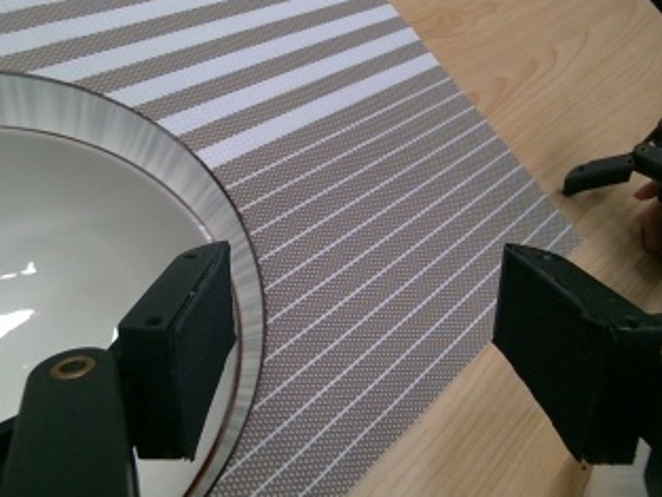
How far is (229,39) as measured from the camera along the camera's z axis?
0.252 metres

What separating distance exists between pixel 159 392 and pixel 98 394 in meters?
0.011

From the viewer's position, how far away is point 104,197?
0.186 metres

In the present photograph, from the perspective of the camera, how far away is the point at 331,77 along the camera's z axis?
271 mm

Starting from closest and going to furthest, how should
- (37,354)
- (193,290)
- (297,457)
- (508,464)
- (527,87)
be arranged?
(193,290)
(37,354)
(297,457)
(508,464)
(527,87)

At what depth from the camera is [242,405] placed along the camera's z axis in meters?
0.158

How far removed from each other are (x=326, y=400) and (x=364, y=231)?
0.087m

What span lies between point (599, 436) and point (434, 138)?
0.235 metres

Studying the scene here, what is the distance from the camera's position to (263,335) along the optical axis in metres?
0.168

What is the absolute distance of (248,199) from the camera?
220mm

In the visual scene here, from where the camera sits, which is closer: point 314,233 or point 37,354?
point 37,354

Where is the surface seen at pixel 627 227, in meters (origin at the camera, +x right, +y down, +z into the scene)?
(0.209, -0.015, 0.325)

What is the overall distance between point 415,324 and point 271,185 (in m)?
0.100

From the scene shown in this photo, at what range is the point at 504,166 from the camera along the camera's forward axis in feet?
0.984

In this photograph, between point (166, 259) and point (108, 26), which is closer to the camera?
point (166, 259)

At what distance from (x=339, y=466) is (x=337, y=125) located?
174 millimetres

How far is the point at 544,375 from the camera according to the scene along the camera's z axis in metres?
0.084

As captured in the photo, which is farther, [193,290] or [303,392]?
[303,392]

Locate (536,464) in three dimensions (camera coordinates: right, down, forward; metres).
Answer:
(0.101, 0.107, 0.226)

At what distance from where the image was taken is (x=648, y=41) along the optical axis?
0.445m

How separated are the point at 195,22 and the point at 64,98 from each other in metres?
0.102

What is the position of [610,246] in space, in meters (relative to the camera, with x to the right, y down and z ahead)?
(0.188, -0.001, 0.310)

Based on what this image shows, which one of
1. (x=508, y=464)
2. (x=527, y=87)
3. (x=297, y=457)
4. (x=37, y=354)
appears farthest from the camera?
(x=527, y=87)
